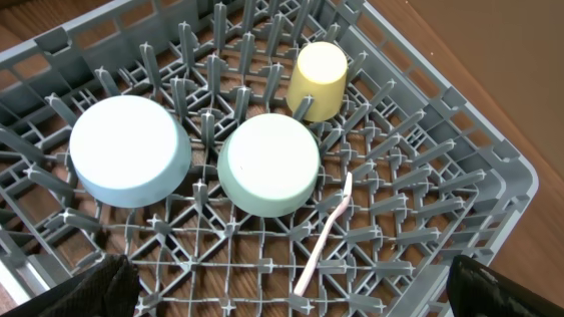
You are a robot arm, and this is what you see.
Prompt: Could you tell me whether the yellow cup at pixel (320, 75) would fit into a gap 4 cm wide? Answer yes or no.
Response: no

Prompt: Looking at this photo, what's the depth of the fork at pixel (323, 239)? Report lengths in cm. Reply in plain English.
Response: The fork at pixel (323, 239) is at a depth of 38.0 cm.

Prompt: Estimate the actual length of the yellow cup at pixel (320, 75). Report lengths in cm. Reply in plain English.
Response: The maximum extent of the yellow cup at pixel (320, 75) is roughly 10.3 cm.

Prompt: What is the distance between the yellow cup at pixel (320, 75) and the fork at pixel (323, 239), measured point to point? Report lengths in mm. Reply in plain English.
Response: The distance separating the yellow cup at pixel (320, 75) and the fork at pixel (323, 239) is roughly 188 mm.

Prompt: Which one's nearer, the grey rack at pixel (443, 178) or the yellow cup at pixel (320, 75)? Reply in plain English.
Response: Looking at the grey rack at pixel (443, 178) and the yellow cup at pixel (320, 75), what sits nearer the lens is the yellow cup.

